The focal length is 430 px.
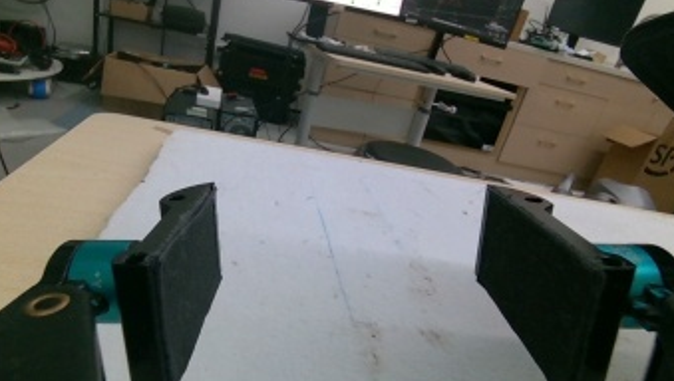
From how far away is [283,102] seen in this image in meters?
2.631

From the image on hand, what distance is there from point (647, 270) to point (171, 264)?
90 millimetres

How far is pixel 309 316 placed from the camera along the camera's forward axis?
0.746 ft

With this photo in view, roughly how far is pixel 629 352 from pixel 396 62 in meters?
1.852

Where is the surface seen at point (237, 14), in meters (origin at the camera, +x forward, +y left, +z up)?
(2.972, 0.700, 1.233)

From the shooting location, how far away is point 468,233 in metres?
0.395

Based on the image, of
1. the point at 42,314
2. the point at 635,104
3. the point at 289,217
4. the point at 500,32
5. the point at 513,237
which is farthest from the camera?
the point at 635,104

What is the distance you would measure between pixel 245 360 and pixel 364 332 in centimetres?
6.8

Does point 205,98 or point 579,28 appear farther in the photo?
point 579,28

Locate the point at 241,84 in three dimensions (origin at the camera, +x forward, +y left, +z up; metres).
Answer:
(2.647, 0.598, 0.662)

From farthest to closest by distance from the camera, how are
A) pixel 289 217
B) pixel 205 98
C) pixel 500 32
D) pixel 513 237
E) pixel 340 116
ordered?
1. pixel 340 116
2. pixel 500 32
3. pixel 205 98
4. pixel 289 217
5. pixel 513 237

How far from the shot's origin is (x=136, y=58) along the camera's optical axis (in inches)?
94.53

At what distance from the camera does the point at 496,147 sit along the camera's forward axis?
322.2cm

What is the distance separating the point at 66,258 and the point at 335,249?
230 millimetres

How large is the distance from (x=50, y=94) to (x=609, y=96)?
375.8cm

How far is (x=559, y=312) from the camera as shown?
0.089m

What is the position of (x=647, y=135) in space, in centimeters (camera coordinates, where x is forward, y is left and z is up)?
(315.8, -216.3, 38.2)

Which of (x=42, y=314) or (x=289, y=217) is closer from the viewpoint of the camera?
(x=42, y=314)

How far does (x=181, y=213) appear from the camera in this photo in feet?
0.302

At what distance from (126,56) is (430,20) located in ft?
5.519

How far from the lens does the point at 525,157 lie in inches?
129.13

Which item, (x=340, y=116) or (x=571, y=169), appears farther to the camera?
(x=571, y=169)

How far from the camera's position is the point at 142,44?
2933mm
